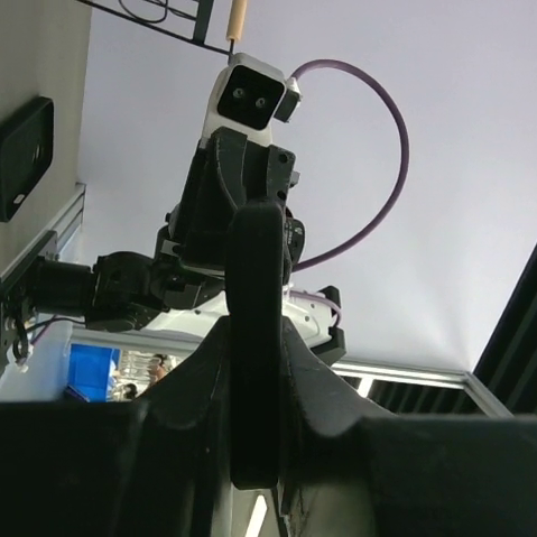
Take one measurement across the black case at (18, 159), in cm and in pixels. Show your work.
Real size ≈ 8.8 cm
Endpoints: (18, 110), (18, 209)
Size in pixels = 209 - 110 = 99 px
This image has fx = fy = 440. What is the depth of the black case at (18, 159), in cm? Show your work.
Distance from the camera = focal length · real size / size in pixels = 440 · 8.8 / 99 = 39.1 cm
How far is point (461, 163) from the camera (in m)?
0.82
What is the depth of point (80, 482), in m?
0.03
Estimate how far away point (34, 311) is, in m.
0.49
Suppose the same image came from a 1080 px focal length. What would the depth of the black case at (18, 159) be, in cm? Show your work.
Distance from the camera = focal length · real size / size in pixels = 1080 · 8.8 / 99 = 96.0 cm
